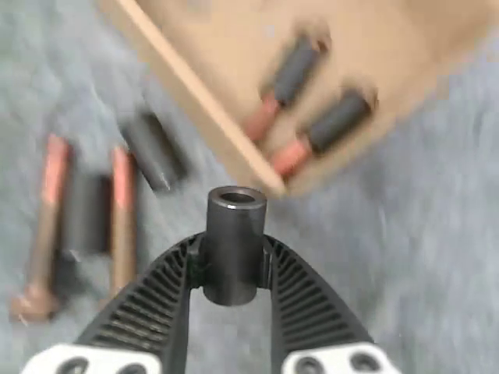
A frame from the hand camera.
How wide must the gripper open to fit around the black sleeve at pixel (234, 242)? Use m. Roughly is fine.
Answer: Approximately 0.02m
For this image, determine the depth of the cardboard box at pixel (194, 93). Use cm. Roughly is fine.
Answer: Approximately 14cm
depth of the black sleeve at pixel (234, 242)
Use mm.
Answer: Approximately 112mm
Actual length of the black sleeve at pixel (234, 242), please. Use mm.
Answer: Approximately 39mm
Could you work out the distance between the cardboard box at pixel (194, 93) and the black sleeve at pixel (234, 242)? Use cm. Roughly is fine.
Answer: Approximately 6cm
